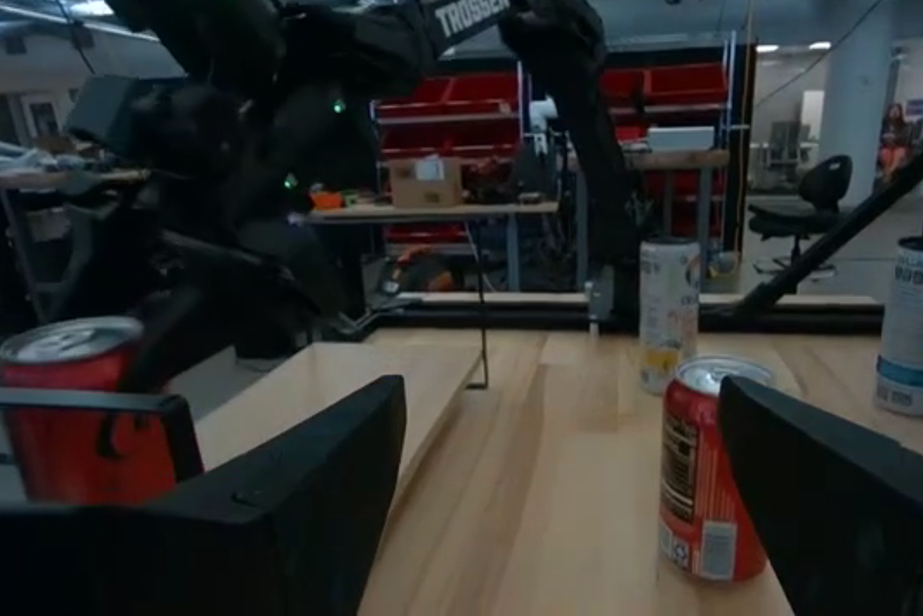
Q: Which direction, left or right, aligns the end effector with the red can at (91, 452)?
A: left
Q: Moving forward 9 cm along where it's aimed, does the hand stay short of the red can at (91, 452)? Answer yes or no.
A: yes
